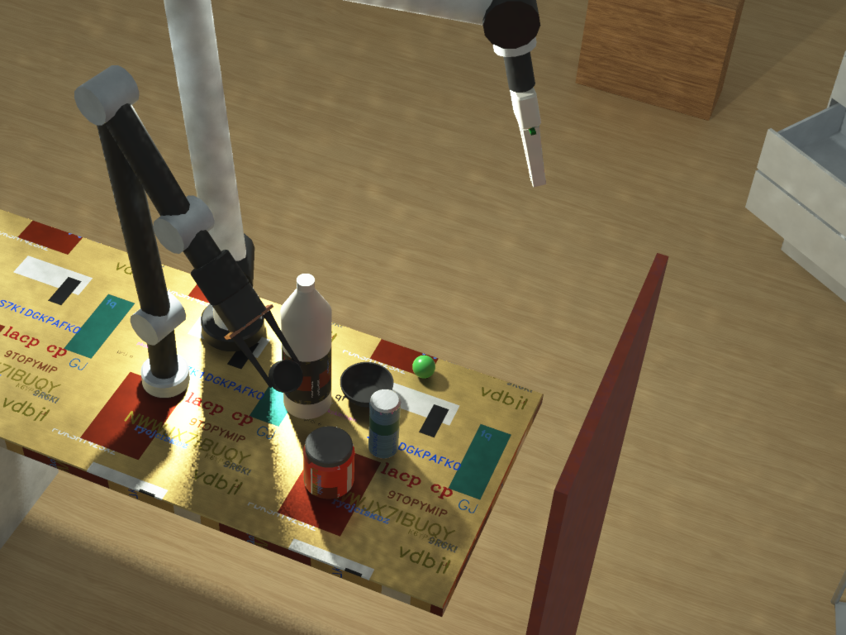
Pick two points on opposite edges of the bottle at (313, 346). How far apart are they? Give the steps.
True size ≈ 7.3 cm
Opposite edges: (290, 346), (331, 346)
Apparent size = 331 - 290 = 41 px
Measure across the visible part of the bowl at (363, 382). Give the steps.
True size ≈ 9.0 cm
Opposite edges: (345, 396), (384, 367)
Apparent size = sqrt((384 - 345)^2 + (396 - 367)^2) = 49 px
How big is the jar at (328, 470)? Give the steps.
True size ≈ 12.4 cm
Opposite edges: (328, 426), (328, 498)
Apparent size = 498 - 426 = 72 px
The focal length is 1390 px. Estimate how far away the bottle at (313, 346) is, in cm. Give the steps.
Distance = focal length * true size / apparent size = 1390 * 7.3 / 41 = 247.5 cm
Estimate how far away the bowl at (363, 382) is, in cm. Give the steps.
Distance = focal length * true size / apparent size = 1390 * 9.0 / 49 = 255.3 cm
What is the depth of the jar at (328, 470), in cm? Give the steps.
Distance = focal length * true size / apparent size = 1390 * 12.4 / 72 = 239.4 cm
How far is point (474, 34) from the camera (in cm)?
492.9
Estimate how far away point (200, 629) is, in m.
3.235
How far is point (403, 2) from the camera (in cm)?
215.0
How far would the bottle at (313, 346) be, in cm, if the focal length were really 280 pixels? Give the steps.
Distance = focal length * true size / apparent size = 280 * 7.3 / 41 = 49.9 cm
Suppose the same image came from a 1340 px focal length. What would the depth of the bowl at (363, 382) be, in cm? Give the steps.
Distance = focal length * true size / apparent size = 1340 * 9.0 / 49 = 246.1 cm
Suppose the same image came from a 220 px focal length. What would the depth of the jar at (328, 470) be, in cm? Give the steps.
Distance = focal length * true size / apparent size = 220 * 12.4 / 72 = 37.9 cm
